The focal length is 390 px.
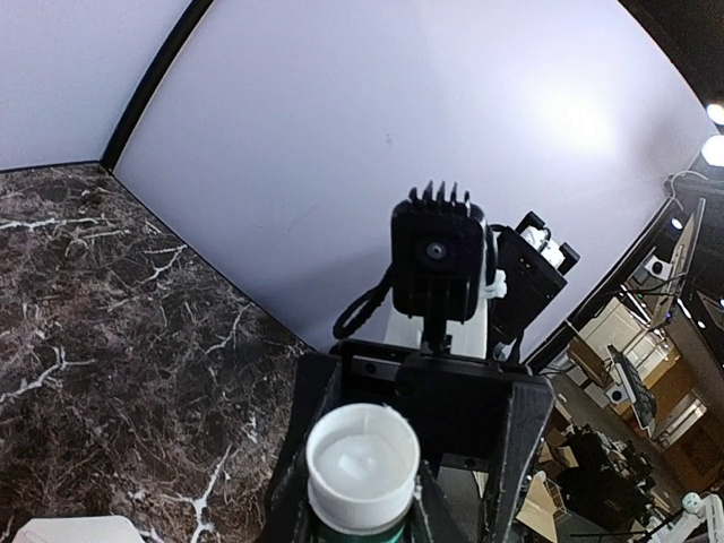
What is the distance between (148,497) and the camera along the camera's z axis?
30.7 cm

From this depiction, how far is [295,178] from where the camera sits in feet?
2.367

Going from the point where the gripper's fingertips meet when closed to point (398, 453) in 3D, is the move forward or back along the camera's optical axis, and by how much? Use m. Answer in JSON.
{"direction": "back", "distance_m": 0.025}

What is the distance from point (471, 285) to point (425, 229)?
0.030m

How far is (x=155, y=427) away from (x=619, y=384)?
88.7 cm

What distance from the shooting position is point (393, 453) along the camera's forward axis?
0.221 feet

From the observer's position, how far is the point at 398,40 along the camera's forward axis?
2.032ft

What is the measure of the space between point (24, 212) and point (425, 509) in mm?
663

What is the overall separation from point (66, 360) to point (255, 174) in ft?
1.632

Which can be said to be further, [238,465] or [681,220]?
[681,220]

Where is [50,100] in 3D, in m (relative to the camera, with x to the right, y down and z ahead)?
(-0.534, -0.306, 0.493)

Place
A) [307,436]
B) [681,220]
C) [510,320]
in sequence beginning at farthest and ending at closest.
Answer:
[681,220] → [510,320] → [307,436]

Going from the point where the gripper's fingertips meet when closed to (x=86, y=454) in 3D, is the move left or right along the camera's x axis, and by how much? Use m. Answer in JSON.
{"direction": "left", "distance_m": 0.267}

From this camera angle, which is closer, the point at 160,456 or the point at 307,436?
the point at 307,436

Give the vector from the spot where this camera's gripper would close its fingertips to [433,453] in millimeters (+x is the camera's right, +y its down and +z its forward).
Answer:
(38, 35, 83)

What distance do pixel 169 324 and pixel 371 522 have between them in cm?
53.7

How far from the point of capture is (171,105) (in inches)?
28.49

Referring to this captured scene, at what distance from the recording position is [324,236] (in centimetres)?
74.2

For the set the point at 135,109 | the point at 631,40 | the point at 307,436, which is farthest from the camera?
the point at 135,109

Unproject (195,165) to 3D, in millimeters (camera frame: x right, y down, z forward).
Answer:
(-330, -225, 749)

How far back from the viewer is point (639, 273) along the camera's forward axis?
2.098 ft

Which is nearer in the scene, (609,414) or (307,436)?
(307,436)

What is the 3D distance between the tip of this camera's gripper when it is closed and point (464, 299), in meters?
0.088

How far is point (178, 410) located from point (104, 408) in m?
0.097

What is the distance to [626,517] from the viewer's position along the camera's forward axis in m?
2.540

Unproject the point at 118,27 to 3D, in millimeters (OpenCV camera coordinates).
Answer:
(-426, -446, 518)

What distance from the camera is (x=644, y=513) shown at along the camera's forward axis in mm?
2535
